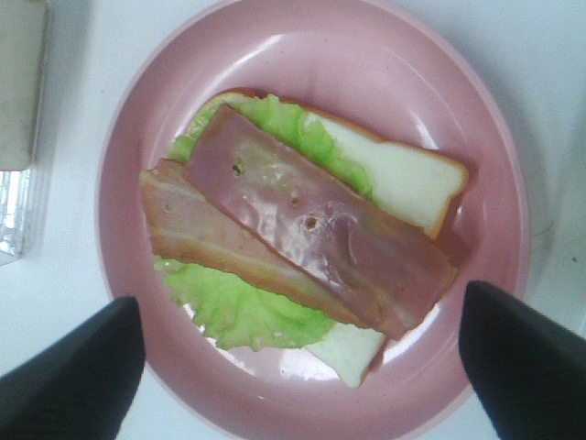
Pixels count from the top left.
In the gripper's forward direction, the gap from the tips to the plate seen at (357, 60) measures 11 centimetres.
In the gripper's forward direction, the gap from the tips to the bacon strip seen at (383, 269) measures 6 centimetres.
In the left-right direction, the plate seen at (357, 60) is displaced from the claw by 3 centimetres to the right.
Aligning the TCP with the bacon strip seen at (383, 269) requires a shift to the right.
